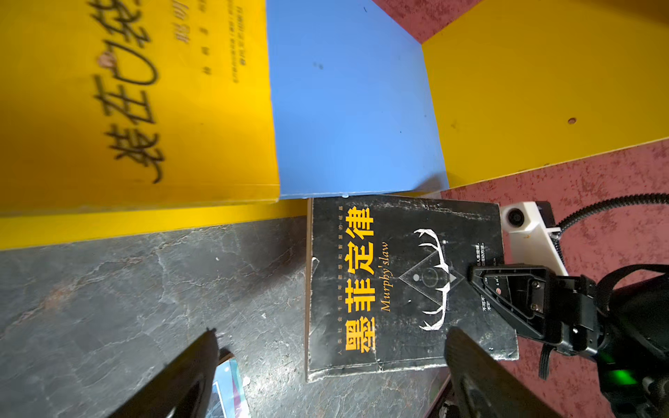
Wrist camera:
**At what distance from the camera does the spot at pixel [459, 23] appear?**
Around 302 millimeters

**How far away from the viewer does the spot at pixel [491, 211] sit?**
Around 262 millimeters

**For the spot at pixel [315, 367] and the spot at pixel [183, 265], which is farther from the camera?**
The spot at pixel [183, 265]

